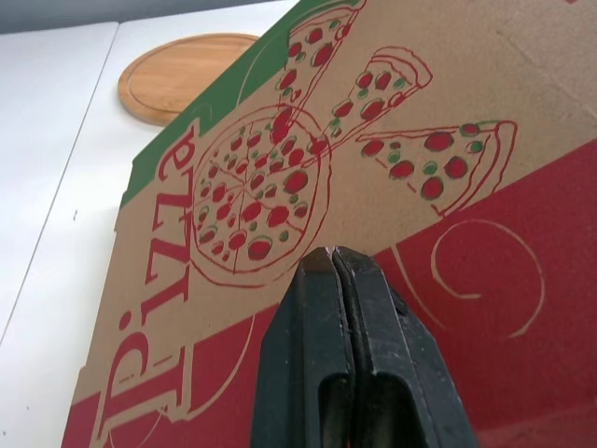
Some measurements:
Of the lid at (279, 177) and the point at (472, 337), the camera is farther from the lid at (279, 177).
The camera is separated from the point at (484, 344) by 7.9 centimeters.
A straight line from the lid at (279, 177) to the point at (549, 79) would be 9.2 centimeters long.
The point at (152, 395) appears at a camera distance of 14.1 centimeters.
